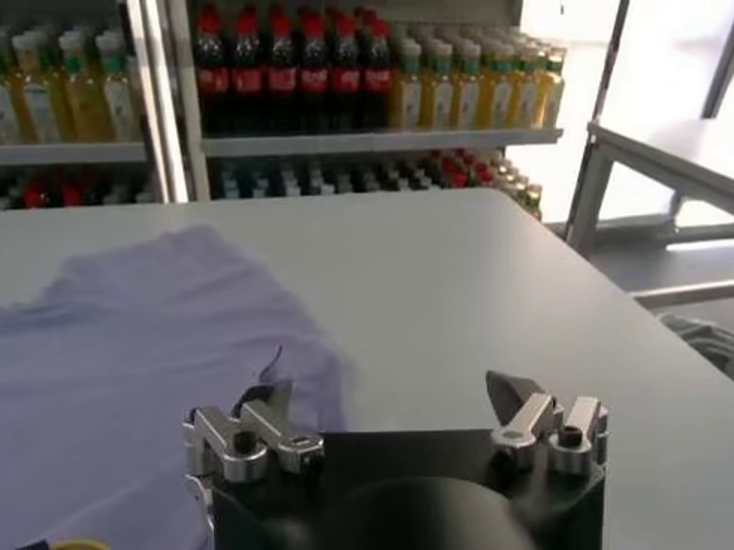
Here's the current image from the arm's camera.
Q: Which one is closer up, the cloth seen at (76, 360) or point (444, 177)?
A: the cloth seen at (76, 360)
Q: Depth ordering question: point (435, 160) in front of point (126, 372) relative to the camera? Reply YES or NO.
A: NO
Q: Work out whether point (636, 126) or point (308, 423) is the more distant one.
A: point (636, 126)
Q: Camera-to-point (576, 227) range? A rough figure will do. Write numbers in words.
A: one thousand one hundred ninety-four millimetres
